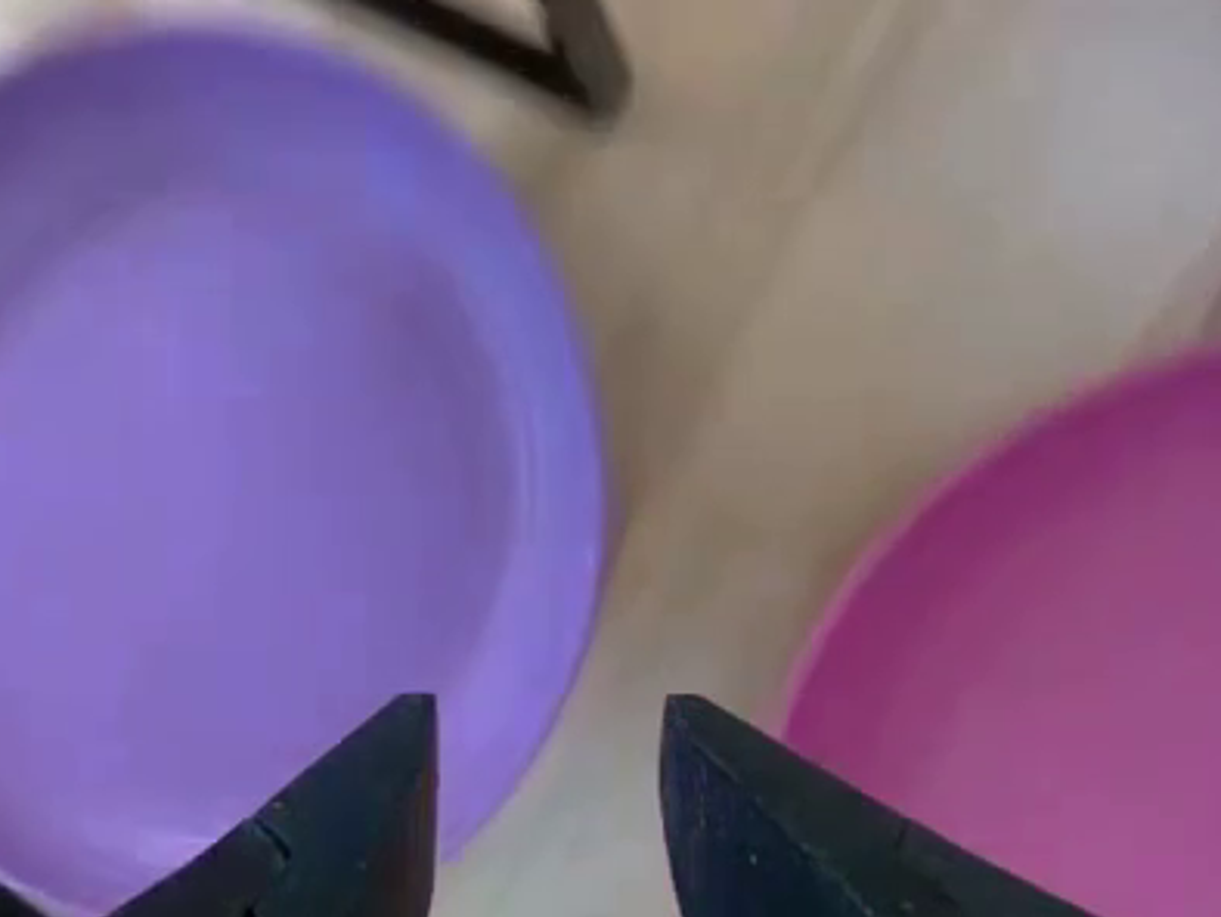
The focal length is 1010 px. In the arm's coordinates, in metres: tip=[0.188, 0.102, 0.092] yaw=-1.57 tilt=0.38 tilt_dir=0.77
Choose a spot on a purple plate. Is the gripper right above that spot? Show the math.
Purple plate: at (193, 453)
Going straight down, the gripper lands at: (657, 618)
Error right in the picture ≈ -0.106 m
Error up in the picture ≈ 0.035 m
Picture right, in the arm's axes = (cos(yaw), sin(yaw)) = (cos(-1.57), sin(-1.57)) = (0.001, -1.000)
Picture up, in the arm's axes = (-sin(yaw), cos(yaw)) = (1.000, 0.001)
Move = error right × picture right + error up × picture up = -0.106 × (0.001, -1.000) + 0.035 × (1.000, 0.001) = (0.035, 0.106) m
Goal = tip + move = (0.188, 0.102) + (0.035, 0.106) = (0.223, 0.208) m
Length of the move = √(0.035² + 0.106²) = 0.112 m
Lined up (within 0.02 m)? 0.112 ≥ 0.02, so no
